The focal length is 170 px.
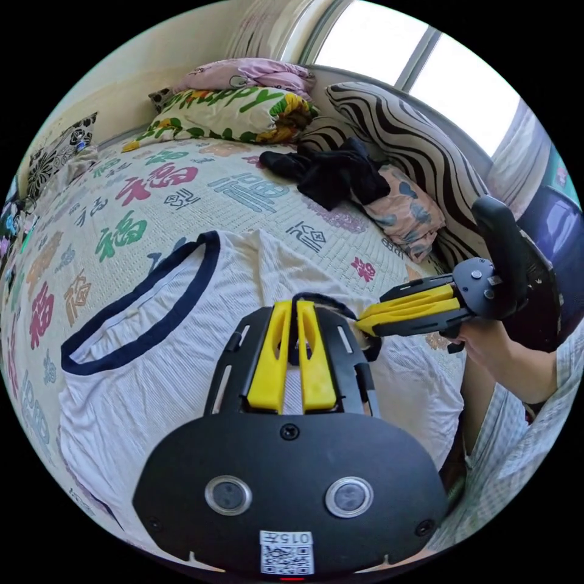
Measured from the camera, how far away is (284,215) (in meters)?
0.355

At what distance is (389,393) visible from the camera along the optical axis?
22.3cm

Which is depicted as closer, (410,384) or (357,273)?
(410,384)

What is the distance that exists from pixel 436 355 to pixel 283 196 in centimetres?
53.2

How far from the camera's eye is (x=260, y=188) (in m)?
0.389

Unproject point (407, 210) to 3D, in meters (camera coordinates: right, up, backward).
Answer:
(0.346, 0.268, -0.417)

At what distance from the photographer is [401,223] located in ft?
1.400

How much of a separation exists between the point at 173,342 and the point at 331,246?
33.3 centimetres

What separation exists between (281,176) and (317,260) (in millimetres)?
349

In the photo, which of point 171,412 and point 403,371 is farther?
point 403,371

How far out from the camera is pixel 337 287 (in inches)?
11.69

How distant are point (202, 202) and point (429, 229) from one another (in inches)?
25.70

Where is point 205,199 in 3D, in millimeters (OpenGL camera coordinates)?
(-203, 222, -317)

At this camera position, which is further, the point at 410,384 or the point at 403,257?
the point at 403,257

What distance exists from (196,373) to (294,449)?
18.3cm

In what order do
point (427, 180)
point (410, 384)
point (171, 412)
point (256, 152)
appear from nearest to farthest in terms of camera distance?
point (171, 412)
point (410, 384)
point (427, 180)
point (256, 152)

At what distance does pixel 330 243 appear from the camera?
0.352 metres

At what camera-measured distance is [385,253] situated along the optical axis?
40.5 centimetres

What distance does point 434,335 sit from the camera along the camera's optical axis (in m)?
0.319

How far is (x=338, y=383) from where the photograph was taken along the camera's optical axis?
0.066 metres

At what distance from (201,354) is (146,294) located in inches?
4.87

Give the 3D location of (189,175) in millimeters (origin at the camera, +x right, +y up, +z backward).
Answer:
(-303, 351, -356)

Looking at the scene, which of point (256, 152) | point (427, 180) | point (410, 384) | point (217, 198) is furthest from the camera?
point (256, 152)
